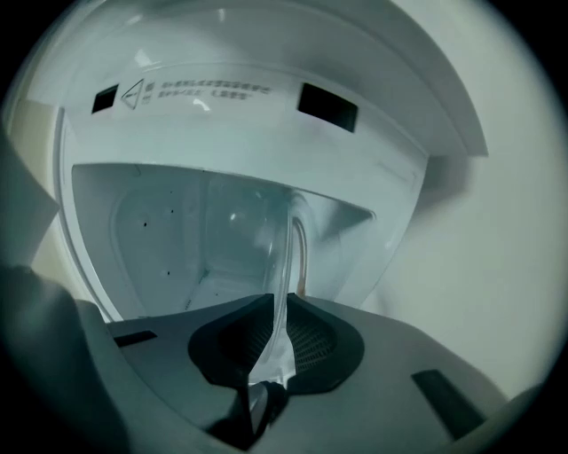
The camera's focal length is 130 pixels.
* **pixel (298, 304) range from camera:** 8 cm
* **pixel (340, 306) z-depth:** 8 cm
* **pixel (358, 187) z distance from camera:** 5 cm
* **est. distance pixel (354, 320) to pixel (358, 187):** 7 cm
* **pixel (302, 306) vs pixel (354, 320) farther:** pixel (302, 306)
* **point-to-point distance pixel (219, 320)–pixel (340, 306):** 7 cm
